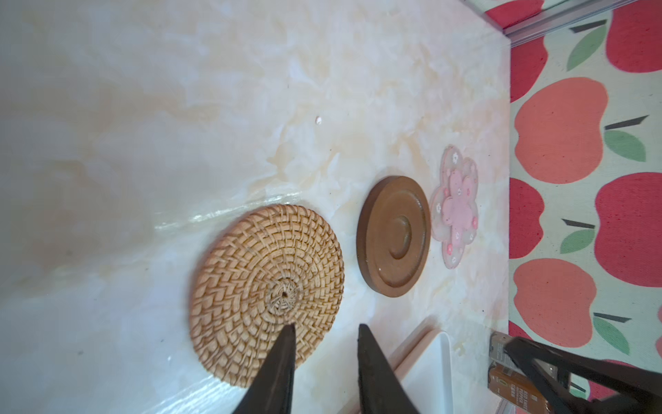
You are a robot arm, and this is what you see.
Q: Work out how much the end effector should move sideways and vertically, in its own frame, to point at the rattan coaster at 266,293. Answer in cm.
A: Left 3.8 centimetres, down 2.5 centimetres.
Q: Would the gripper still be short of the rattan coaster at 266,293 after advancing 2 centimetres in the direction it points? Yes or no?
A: Yes.
